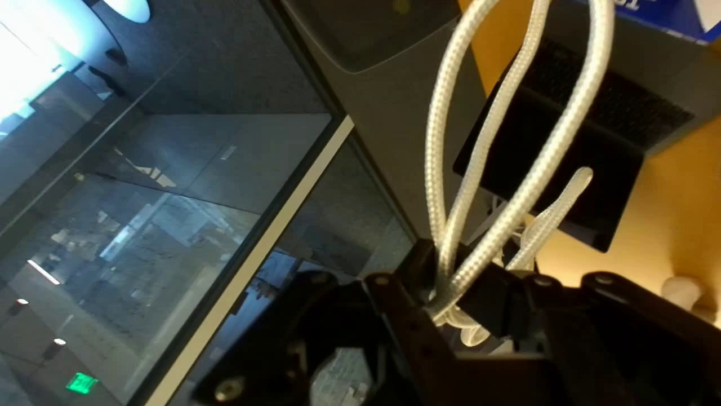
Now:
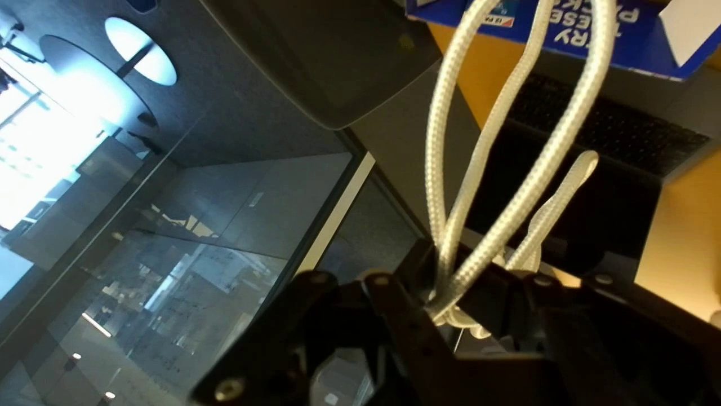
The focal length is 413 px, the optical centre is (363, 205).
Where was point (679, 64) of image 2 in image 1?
[706, 30]
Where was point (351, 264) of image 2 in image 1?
[318, 227]
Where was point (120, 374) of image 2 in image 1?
[71, 321]
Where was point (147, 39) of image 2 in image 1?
out of view
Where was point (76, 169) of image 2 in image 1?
[30, 103]
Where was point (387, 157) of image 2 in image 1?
[366, 121]
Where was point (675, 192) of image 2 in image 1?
[655, 166]
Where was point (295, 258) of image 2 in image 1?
[264, 219]
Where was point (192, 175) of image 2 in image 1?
[159, 123]
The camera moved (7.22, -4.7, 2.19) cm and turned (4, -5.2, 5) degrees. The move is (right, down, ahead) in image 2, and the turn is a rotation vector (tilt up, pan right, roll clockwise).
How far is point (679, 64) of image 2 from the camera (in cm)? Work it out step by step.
Same point in image 1: (706, 30)
Lens distortion: small
With the camera's turn undone = (706, 30) rotated by (-4, 5.2, -5) degrees = (746, 18)
Parallax in x = 746 − 679 = 67 px
Pixels from centre = 746 − 363 = 383 px
Depth = (focal length × move right − pixels from centre × move ahead) ÷ parallax = (413 × 7.22 − 383 × 2.19) ÷ 67 = (2981.86 − 838.77) ÷ 67 = 2143.09 ÷ 67 = 32.0 cm
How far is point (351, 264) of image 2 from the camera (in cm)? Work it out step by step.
Same point in image 1: (318, 227)
Lens distortion: small
With the camera's turn undone = (318, 227) rotated by (-4, 5.2, -5) degrees = (359, 258)
Parallax in x = 359 − 351 = 8 px, too small to triangulate
Depth by eye ≈ 320.9 cm
